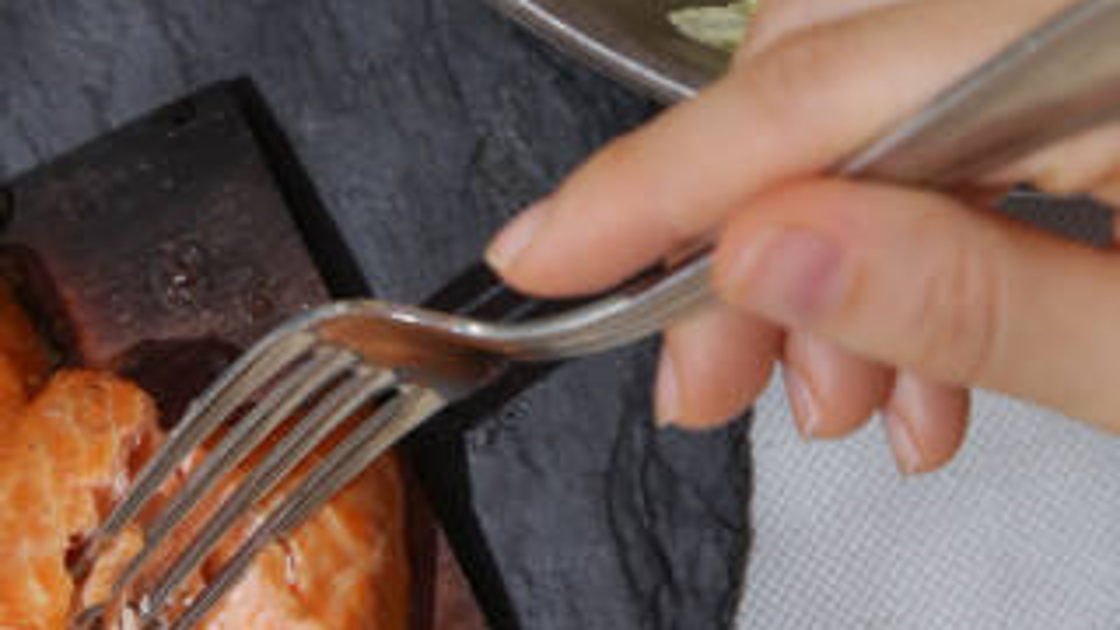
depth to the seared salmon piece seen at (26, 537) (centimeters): 38.7
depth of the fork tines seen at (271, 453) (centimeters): 37.0
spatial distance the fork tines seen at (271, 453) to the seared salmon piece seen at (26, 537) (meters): 0.038
